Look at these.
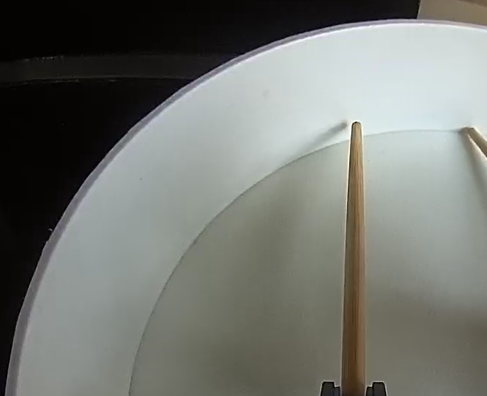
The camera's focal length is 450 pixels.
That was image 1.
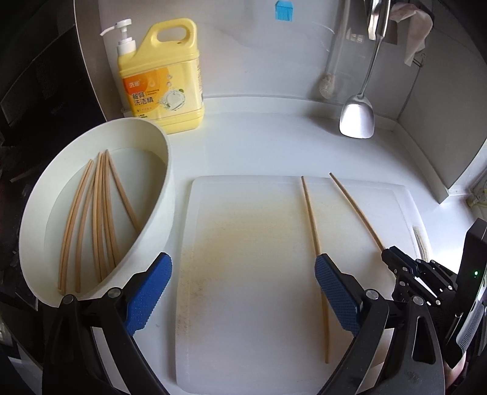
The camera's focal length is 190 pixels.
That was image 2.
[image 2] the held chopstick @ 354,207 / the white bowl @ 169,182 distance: 23.7 cm
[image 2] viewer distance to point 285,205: 23.1 cm
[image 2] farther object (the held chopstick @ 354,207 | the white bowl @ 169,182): The held chopstick
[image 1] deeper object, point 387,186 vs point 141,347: Point 387,186
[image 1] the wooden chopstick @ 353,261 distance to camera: 14.6 cm
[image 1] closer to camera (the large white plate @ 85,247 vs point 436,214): The large white plate @ 85,247
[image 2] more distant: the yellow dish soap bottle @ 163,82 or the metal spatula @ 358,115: The metal spatula
